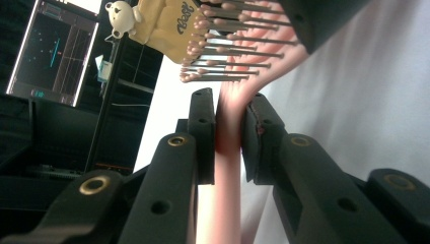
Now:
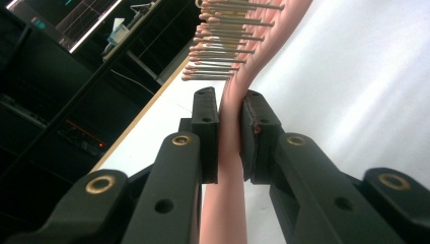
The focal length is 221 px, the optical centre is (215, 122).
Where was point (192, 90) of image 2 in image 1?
[166, 107]
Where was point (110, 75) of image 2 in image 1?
[116, 109]
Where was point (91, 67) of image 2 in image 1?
[97, 109]
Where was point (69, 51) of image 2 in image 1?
[72, 105]
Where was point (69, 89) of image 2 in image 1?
[89, 137]
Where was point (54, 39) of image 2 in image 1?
[55, 101]
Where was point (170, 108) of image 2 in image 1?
[156, 130]
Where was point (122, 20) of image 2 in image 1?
[101, 57]
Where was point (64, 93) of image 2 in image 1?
[87, 142]
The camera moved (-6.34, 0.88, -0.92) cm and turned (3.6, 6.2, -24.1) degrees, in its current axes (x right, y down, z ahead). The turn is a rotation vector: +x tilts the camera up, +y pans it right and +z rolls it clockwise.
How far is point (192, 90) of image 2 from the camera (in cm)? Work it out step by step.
In image 1: (166, 107)
Lens distortion: small
Corrected for the turn = (166, 107) rotated by (-3.6, -6.2, 24.1) degrees = (149, 96)
Shift in x = 149 - 192 = -43 px
Pixels from centre = 149 - 215 = -66 px
Depth = (focal length * move right - pixels from centre * move ahead) / shift = (221 * (-6.34) - (-66) * (-0.92)) / (-43) = (-1401.14 - 60.72) / (-43) = -1461.86 / (-43) = 34.0 cm
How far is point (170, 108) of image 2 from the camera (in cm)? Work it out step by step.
In image 1: (156, 130)
Lens distortion: small
Corrected for the turn = (156, 130) rotated by (-3.6, -6.2, 24.1) degrees = (129, 113)
Shift in x = 129 - 170 = -41 px
Pixels from centre = 129 - 215 = -86 px
Depth = (focal length * move right - pixels from centre * move ahead) / shift = (221 * (-6.34) - (-86) * (-0.92)) / (-41) = (-1401.14 - 79.12) / (-41) = -1480.26 / (-41) = 36.1 cm
